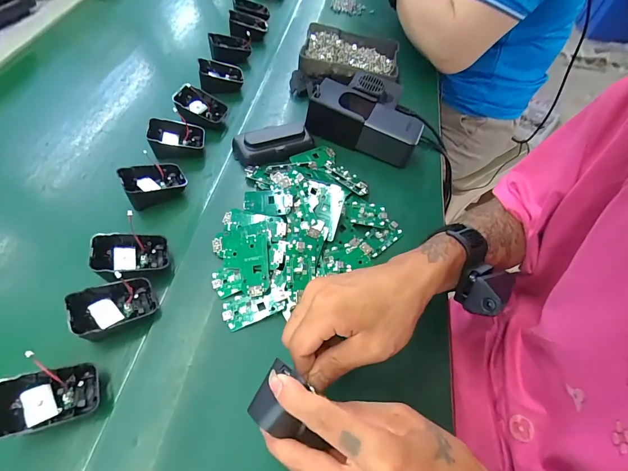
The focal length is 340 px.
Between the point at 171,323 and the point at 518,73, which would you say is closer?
the point at 171,323

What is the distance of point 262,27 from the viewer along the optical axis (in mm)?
633

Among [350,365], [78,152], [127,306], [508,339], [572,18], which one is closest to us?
[350,365]

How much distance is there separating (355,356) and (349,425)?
0.057 metres

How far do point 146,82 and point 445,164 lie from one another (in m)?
0.495

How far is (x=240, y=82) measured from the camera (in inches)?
21.21

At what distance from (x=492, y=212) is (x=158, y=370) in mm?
367

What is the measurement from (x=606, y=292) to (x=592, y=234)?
4.8 centimetres

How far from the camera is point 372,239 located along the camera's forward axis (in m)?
0.410

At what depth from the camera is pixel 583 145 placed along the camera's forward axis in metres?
0.289

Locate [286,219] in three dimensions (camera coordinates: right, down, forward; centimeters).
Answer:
(-3.1, -1.8, 38.7)

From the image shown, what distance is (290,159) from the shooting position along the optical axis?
1.503 ft

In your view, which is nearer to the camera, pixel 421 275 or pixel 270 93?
pixel 421 275

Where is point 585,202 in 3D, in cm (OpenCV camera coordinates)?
(22.8, -2.8, 28.5)

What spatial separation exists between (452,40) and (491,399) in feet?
1.797

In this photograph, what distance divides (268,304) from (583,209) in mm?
295

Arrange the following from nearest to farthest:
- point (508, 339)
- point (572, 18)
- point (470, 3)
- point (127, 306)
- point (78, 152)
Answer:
point (127, 306) < point (508, 339) < point (78, 152) < point (470, 3) < point (572, 18)

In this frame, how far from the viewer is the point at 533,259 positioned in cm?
36.4

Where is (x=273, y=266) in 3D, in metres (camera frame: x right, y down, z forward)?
(-0.042, 0.033, 0.353)

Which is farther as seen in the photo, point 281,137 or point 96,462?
point 281,137

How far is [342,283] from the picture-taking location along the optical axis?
0.252 m

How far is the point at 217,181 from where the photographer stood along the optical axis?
1.440 ft

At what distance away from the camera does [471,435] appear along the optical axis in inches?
14.22
